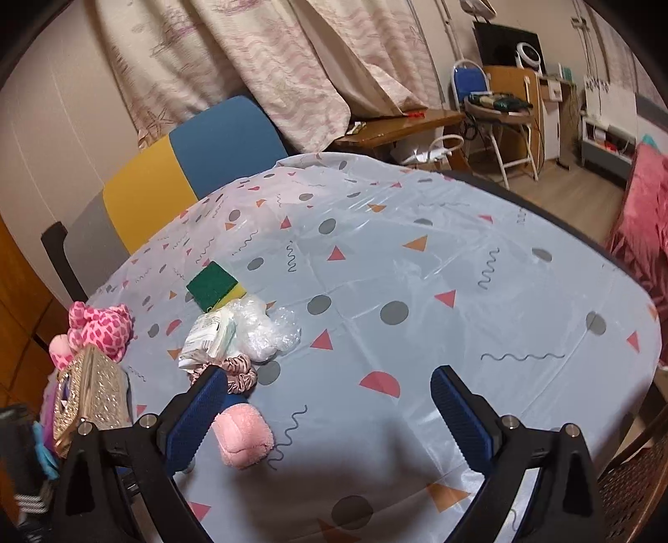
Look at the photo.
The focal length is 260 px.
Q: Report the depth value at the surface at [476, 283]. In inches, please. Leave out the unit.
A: 10
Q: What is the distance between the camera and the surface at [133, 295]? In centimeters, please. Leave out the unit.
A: 56
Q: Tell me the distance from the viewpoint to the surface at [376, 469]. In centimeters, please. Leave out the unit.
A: 16
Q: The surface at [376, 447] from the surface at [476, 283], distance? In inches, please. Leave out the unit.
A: 8
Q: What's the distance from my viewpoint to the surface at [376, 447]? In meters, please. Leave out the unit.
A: 0.18
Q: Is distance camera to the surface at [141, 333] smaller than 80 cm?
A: Yes
